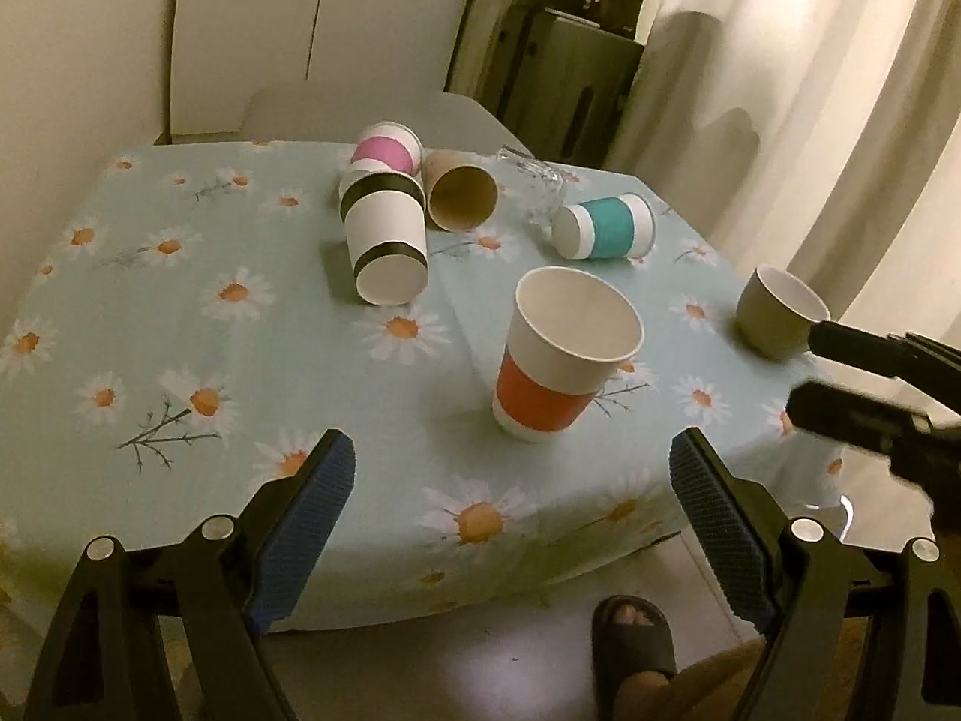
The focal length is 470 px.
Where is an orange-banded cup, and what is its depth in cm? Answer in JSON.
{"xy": [566, 356], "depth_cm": 22.2}
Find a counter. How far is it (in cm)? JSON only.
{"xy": [161, 336], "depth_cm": 25.0}
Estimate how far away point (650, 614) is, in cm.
54.9
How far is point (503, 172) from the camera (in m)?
0.470
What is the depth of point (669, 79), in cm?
110.1
